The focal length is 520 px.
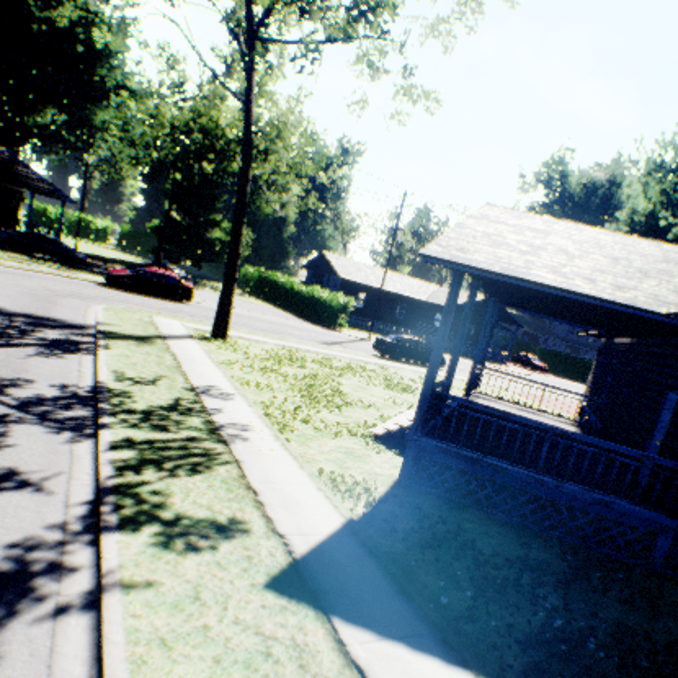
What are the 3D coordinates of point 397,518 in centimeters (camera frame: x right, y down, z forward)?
(102, 309, 859)

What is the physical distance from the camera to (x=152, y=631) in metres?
4.72

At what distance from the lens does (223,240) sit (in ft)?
236

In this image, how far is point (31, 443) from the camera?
868cm

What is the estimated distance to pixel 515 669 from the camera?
5.14 metres

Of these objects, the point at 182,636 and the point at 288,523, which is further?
the point at 288,523

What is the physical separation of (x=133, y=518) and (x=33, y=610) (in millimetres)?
1811

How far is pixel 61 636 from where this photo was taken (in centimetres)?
464

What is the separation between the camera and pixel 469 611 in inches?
240

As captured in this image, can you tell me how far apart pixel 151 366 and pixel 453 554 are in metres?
10.6

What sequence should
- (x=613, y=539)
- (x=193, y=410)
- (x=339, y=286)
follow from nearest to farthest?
(x=613, y=539)
(x=193, y=410)
(x=339, y=286)

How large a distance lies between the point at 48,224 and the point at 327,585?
95.9 meters

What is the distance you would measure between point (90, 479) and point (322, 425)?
21.3 ft

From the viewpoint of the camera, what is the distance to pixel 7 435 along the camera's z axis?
8797 millimetres

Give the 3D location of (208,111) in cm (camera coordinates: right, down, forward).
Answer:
(-1077, -1908, 4994)

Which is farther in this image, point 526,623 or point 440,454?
point 440,454

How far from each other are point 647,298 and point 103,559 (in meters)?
8.96

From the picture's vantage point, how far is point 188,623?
4.91m

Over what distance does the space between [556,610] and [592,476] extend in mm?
4877

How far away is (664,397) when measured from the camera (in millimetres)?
11153

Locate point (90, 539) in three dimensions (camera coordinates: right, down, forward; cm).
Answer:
(-285, 237, 627)

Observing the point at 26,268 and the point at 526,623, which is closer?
the point at 526,623

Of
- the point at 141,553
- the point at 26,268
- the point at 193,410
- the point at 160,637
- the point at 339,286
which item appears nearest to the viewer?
the point at 160,637
